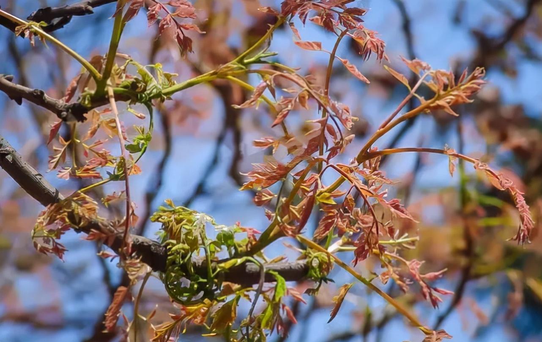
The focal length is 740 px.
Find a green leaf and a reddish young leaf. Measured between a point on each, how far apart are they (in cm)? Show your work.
Green leaf: at (225, 315), depth: about 51.4 cm
Reddish young leaf: at (115, 308), depth: about 54.1 cm
Offset across the image: about 8.2 cm
Depth offset = 54.1 - 51.4 = 2.7 cm
Total distance = sqrt(offset across the image^2 + depth offset^2) = sqrt(8.2^2 + 2.7^2) = 8.6 cm
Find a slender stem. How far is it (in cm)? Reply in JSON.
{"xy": [125, 159], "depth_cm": 49.1}
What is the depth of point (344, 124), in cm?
46.3
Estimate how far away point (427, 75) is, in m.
0.548
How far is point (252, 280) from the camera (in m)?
0.554
